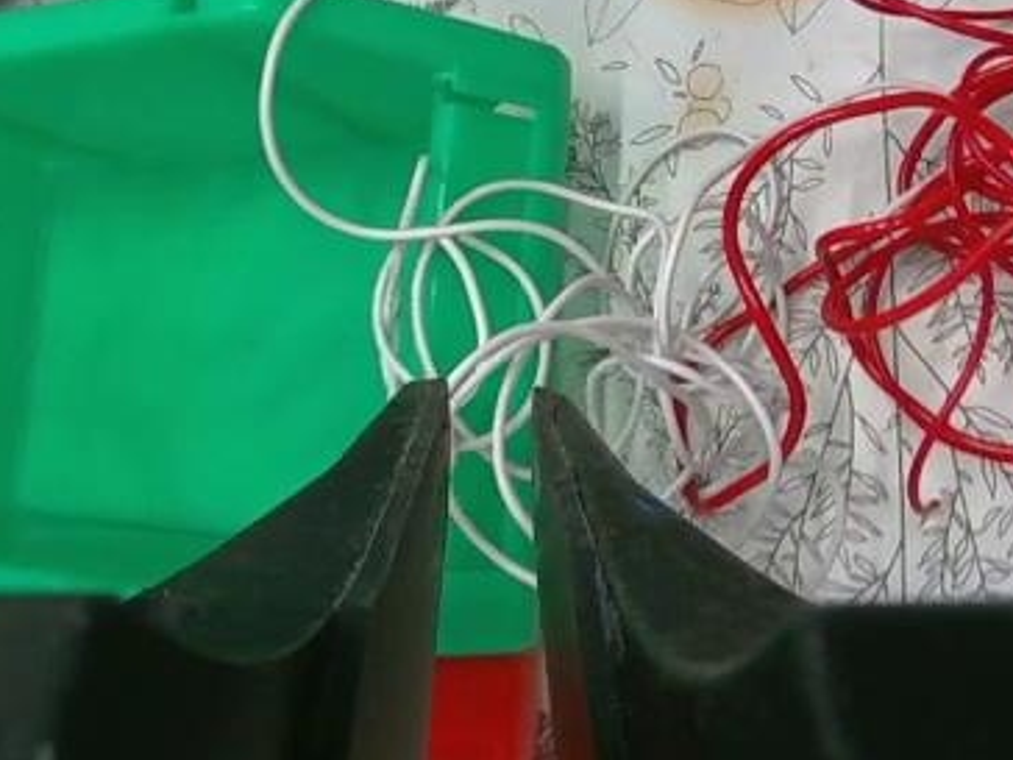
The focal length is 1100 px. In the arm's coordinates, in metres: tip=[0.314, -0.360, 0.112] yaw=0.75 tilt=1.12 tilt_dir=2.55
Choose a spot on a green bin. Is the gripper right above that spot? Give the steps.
Green bin: at (48, 343)
Spot straight below the gripper: (671, 442)
Gap right in the picture ≈ -0.177 m
Gap up in the picture ≈ 0.029 m
Picture right, in the arm's axes = (cos(yaw), sin(yaw)) = (cos(0.75), sin(0.75)) = (0.732, 0.682)
Picture up, in the arm's axes = (-sin(yaw), cos(yaw)) = (-0.682, 0.732)
Move = gap right × picture right + gap up × picture up = -0.177 × (0.732, 0.682) + 0.029 × (-0.682, 0.732) = (-0.149, -0.099) m
Target = tip + move = (0.314, -0.360) + (-0.149, -0.099) = (0.165, -0.459) m
Distance to move = √((-0.149)² + (-0.099)²) = 0.179 m
Lined up (within 0.02 m)? 0.179 ≥ 0.02, so no
